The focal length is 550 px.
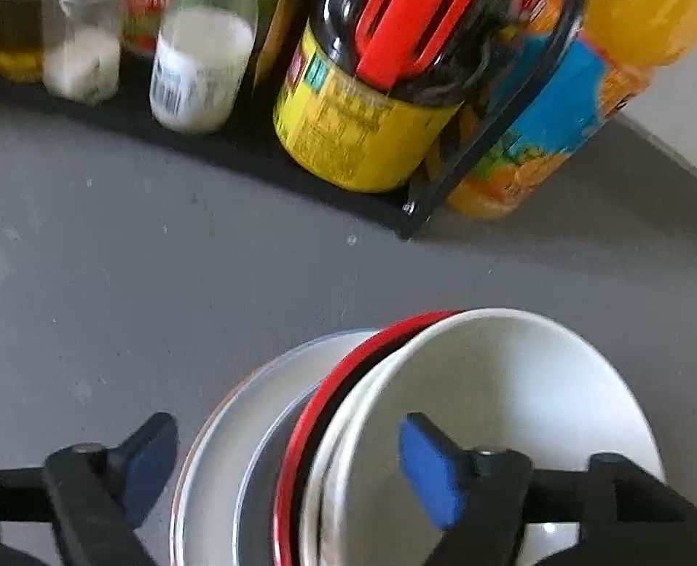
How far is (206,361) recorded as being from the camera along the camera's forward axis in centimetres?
27.7

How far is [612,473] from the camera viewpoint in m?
0.087

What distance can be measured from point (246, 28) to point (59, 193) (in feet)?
0.477

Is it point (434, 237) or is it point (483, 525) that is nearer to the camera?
point (483, 525)

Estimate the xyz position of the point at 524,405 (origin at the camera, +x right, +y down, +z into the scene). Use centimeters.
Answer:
(7.0, 4.8, 20.1)

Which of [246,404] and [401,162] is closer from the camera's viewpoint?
[246,404]

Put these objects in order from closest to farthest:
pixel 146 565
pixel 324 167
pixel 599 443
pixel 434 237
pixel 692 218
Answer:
1. pixel 146 565
2. pixel 599 443
3. pixel 324 167
4. pixel 434 237
5. pixel 692 218

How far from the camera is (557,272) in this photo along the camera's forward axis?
41.6 cm

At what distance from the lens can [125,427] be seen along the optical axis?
0.245m

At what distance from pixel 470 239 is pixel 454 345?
222 millimetres

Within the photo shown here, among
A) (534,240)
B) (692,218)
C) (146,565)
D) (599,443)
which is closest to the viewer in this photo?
(146,565)

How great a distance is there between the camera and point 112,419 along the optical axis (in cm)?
24.4

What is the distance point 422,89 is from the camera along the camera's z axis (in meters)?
0.275

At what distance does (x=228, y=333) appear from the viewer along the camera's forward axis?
0.288 m

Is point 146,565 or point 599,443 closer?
point 146,565

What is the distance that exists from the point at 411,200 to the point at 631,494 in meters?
0.287

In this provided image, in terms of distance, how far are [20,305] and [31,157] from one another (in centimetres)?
9.6

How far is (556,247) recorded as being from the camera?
42.8 cm

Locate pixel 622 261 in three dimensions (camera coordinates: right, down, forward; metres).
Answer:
(0.261, -0.021, 0.465)

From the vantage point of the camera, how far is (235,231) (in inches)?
12.41

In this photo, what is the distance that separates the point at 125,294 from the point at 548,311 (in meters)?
0.300

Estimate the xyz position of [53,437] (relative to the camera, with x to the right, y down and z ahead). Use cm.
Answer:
(-14.3, 7.6, 22.8)

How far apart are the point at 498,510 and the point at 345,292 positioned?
254 millimetres
